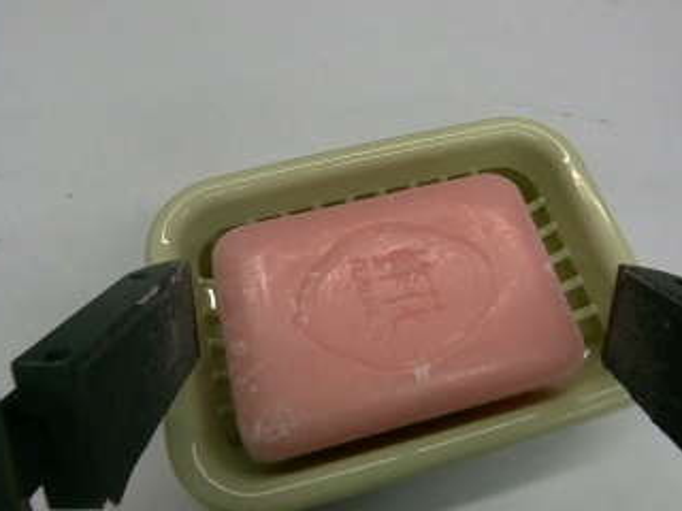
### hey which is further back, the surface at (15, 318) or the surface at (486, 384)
The surface at (15, 318)

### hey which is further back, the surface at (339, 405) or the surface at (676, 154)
The surface at (676, 154)

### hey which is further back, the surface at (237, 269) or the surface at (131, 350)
The surface at (237, 269)

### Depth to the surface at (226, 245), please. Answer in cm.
10.7 centimetres

